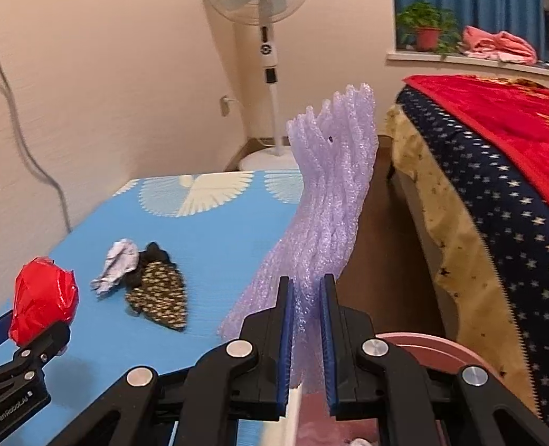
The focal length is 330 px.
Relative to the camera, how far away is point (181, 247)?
49.6 cm

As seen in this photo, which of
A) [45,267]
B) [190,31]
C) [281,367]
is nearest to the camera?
[281,367]

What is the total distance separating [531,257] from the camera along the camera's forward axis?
0.818 feet

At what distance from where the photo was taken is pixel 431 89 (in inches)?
29.21

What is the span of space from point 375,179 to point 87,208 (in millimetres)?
1149

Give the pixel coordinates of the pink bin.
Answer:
(417,345)

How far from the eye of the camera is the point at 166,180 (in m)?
0.707

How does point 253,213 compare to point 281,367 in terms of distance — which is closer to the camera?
point 281,367

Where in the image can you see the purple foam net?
[332,200]

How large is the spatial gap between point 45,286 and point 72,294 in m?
0.024

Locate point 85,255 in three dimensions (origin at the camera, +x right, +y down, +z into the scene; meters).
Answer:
(-0.330, 0.059, 0.496)

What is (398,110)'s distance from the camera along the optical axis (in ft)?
3.169

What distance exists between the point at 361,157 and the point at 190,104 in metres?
1.052

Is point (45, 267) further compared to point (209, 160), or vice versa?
point (209, 160)

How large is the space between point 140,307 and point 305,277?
30.7 cm

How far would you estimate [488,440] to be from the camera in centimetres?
4.1

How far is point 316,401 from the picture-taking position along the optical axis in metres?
0.353

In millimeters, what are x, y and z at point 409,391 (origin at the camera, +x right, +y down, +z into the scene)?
(28, 37, 59)

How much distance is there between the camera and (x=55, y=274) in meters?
0.201
